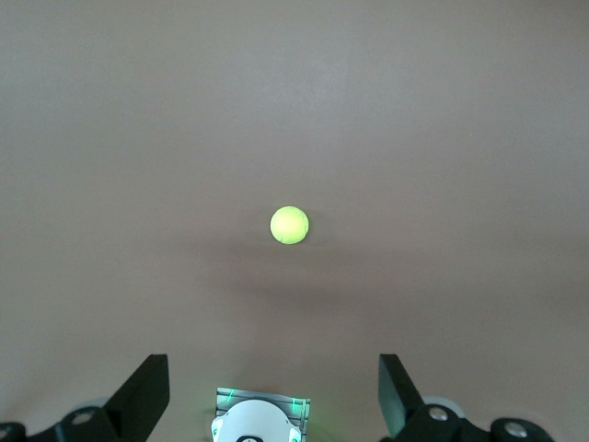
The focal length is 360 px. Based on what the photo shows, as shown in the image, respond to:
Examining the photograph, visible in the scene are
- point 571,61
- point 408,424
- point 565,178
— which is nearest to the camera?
point 408,424

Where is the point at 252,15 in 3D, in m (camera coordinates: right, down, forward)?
(-0.073, -0.341, 0.576)

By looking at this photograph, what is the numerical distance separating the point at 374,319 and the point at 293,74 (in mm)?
466

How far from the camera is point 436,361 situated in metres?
0.69

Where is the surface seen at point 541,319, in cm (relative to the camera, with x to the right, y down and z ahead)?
(46.1, 17.9, 66.7)

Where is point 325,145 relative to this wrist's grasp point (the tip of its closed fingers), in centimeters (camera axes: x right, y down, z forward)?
(5.9, -19.9, 45.2)

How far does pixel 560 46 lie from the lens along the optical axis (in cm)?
56.7

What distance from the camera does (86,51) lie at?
59.9 cm

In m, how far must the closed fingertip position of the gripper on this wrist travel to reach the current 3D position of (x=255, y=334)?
0.56

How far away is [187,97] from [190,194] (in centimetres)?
16.8

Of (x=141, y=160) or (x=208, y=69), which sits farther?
(x=141, y=160)

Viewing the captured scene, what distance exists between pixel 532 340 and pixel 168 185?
0.74 m

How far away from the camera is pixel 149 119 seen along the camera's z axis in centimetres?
61.9

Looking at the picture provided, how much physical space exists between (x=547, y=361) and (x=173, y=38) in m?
0.90

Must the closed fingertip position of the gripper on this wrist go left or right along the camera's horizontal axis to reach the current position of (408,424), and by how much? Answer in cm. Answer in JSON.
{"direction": "right", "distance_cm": 4.3}

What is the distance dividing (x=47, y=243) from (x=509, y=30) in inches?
35.23

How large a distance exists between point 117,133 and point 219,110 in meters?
0.19

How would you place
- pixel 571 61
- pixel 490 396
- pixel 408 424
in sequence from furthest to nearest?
1. pixel 490 396
2. pixel 571 61
3. pixel 408 424

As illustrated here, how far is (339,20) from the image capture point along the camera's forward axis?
572mm

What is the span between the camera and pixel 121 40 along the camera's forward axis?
0.59m

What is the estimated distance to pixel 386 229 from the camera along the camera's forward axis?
64.3 centimetres

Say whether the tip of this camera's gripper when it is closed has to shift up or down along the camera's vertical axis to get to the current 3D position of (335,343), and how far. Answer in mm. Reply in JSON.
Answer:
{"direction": "down", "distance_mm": 168}

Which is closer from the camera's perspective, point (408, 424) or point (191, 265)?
point (408, 424)

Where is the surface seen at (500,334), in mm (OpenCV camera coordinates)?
(388, 210, 677)

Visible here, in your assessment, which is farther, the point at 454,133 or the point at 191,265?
the point at 191,265

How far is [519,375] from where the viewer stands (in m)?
0.69

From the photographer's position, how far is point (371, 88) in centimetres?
59.3
